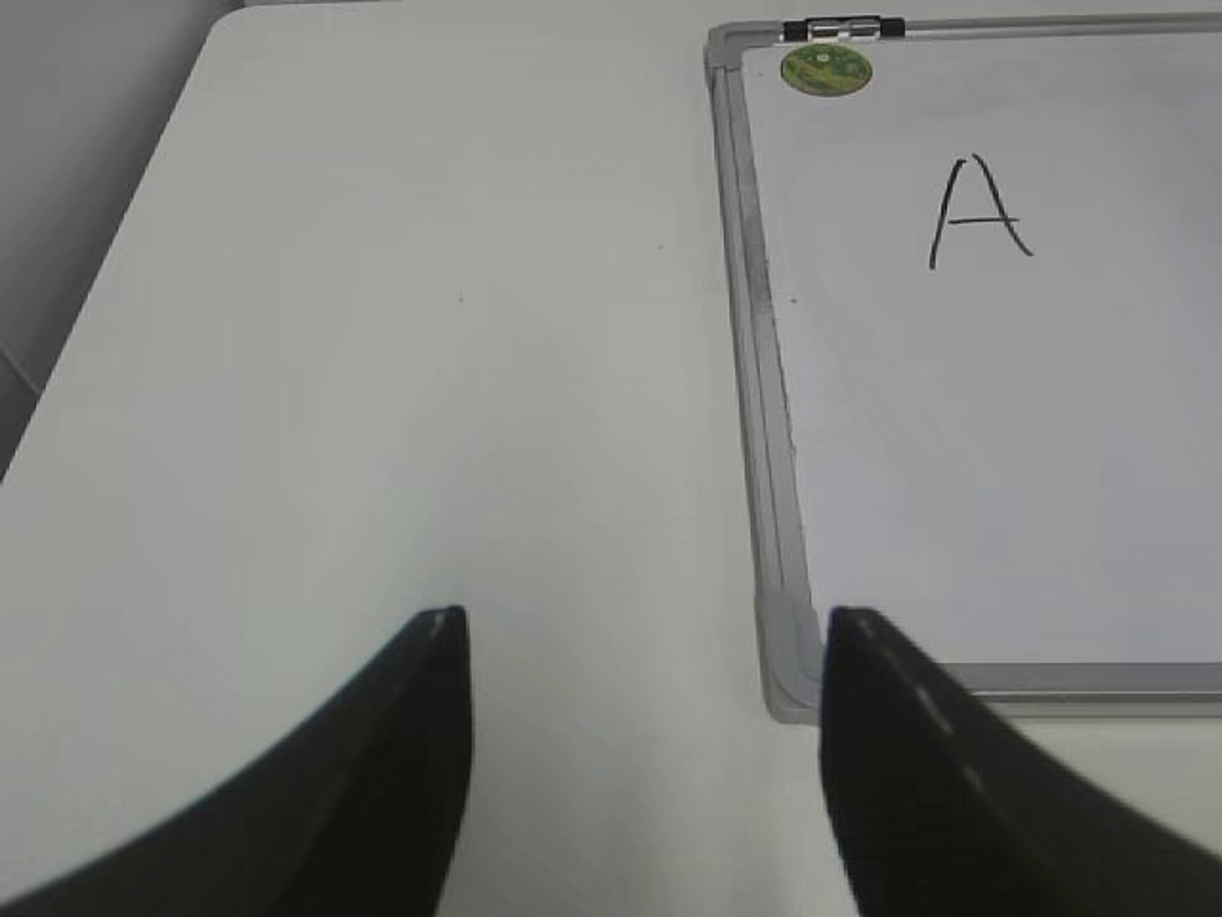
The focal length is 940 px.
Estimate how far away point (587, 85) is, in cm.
59.8
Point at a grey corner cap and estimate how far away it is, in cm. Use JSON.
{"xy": [791, 644], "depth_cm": 36.8}
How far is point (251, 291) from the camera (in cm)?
49.8
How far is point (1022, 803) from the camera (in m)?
0.075
